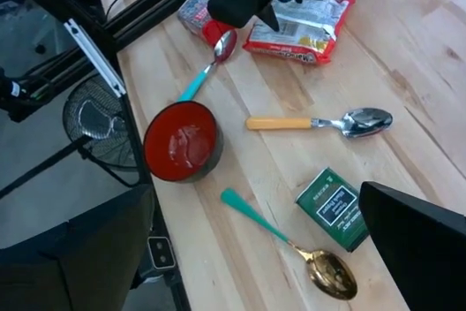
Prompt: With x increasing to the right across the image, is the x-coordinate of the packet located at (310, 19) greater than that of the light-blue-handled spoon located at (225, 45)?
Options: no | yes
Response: yes

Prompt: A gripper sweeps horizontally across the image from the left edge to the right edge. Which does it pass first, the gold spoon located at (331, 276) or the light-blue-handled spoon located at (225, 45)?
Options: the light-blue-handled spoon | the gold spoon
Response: the light-blue-handled spoon

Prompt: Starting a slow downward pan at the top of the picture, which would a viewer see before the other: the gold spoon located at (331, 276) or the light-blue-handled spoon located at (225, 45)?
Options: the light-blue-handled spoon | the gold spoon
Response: the light-blue-handled spoon

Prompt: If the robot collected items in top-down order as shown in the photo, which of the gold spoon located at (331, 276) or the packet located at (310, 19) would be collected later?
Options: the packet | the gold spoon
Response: the gold spoon

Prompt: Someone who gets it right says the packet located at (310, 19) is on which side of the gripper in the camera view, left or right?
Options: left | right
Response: right

